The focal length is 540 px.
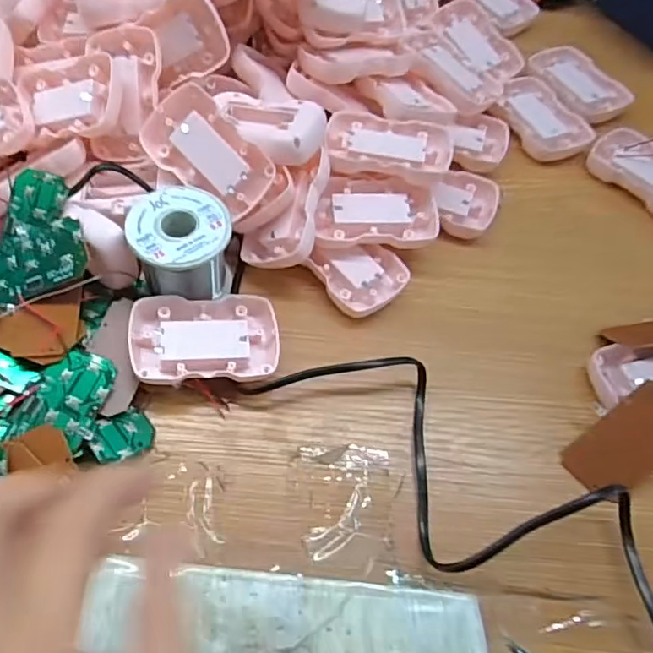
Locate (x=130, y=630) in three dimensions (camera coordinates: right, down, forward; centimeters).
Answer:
(-5.5, 8.4, 14.5)

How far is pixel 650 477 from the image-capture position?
0.337 metres

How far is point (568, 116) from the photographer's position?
0.483m

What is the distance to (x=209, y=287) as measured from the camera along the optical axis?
1.161ft

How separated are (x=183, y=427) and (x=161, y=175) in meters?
0.168

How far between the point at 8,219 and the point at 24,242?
0.069ft

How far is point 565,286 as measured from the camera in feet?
1.388

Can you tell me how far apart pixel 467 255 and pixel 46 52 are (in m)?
0.351

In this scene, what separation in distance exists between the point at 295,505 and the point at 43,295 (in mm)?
191

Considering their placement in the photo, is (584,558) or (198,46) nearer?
(584,558)

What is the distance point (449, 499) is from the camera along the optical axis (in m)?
0.322

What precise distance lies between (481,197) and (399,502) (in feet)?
0.791

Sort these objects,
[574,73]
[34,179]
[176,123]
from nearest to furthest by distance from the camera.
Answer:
[34,179] < [176,123] < [574,73]

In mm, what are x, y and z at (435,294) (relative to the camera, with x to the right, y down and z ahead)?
(73, -23, 394)

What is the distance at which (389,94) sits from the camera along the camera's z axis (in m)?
0.423

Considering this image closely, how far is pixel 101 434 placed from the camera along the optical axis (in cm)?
29.4

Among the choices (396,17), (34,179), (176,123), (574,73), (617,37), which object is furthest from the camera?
(617,37)

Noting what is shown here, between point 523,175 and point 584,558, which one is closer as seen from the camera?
point 584,558

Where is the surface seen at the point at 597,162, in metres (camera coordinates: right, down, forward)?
(0.210, -0.131, 0.462)

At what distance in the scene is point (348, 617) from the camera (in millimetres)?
277

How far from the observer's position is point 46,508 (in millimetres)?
150

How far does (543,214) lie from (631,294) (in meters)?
0.086
